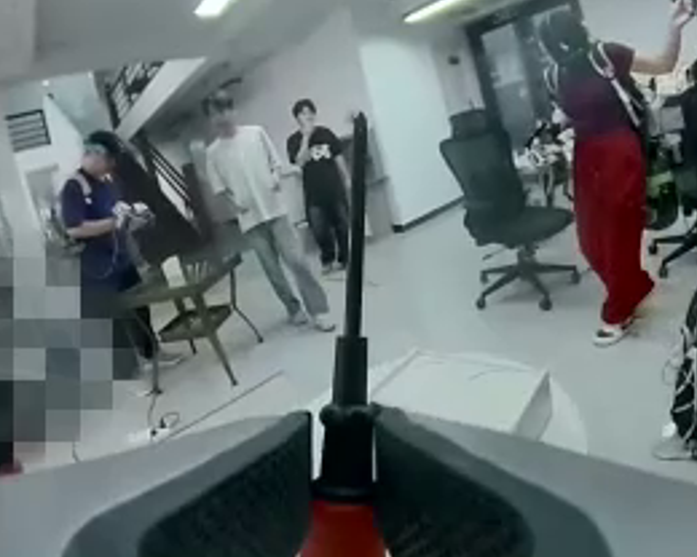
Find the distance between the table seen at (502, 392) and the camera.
Roughly 54 centimeters from the viewpoint.
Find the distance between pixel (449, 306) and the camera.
Roughly 242 centimeters from the viewpoint.
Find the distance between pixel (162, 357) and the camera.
Roughly 265 centimeters from the viewpoint.
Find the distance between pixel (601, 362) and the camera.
Roughly 151 centimeters from the viewpoint.
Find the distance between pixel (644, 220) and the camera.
Roughly 145 centimeters from the viewpoint.
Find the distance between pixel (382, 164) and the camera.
Roughly 424 centimeters from the viewpoint.
